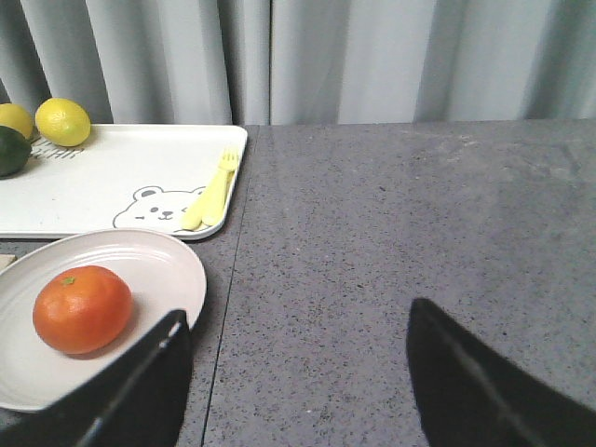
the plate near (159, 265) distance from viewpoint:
454mm
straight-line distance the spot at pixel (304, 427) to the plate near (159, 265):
216mm
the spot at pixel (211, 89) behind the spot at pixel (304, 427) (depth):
380mm
